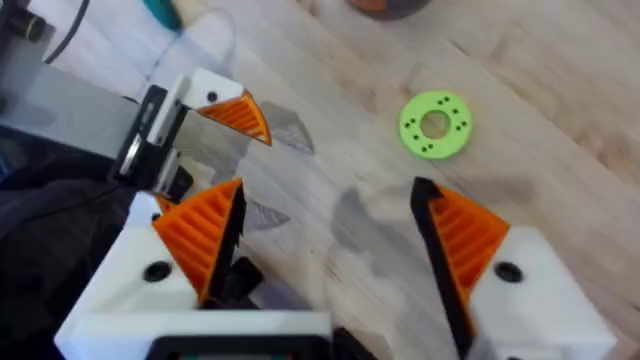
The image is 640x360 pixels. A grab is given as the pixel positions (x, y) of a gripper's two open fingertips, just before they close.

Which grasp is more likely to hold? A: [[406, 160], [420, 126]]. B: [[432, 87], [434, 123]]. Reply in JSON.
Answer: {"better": "B", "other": "finger_hits_object"}

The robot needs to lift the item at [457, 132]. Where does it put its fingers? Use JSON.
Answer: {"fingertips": [[401, 145], [442, 88]]}

